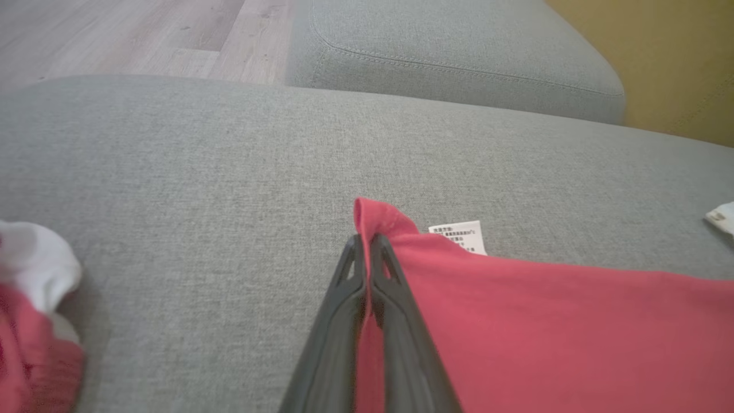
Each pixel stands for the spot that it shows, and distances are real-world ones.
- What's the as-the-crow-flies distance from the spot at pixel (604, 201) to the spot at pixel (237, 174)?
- 232 mm
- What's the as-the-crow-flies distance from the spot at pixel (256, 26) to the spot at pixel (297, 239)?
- 1230 mm
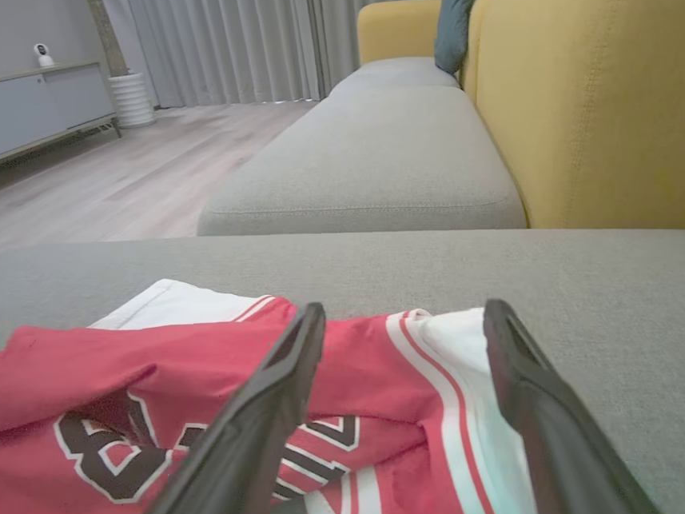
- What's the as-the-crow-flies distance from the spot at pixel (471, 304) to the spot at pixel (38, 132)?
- 2901 mm
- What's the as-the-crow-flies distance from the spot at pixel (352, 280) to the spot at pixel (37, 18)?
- 3514 mm
